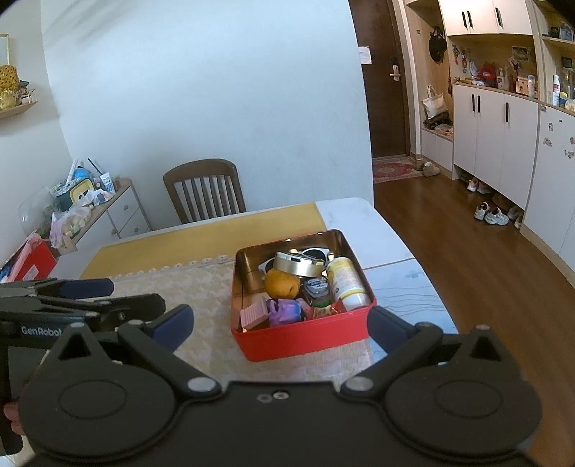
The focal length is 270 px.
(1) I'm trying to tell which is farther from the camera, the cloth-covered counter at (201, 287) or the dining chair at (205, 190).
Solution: I think the dining chair.
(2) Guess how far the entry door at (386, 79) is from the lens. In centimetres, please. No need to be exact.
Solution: The camera is 234 centimetres from the entry door at (386, 79).
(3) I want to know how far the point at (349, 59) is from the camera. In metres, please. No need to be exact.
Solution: I'd say 1.01 metres.
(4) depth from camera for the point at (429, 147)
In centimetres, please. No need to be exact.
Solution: About 247 centimetres.
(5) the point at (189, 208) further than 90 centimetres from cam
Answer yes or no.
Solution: Yes.
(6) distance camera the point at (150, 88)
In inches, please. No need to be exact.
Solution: Roughly 40 inches from the viewpoint.
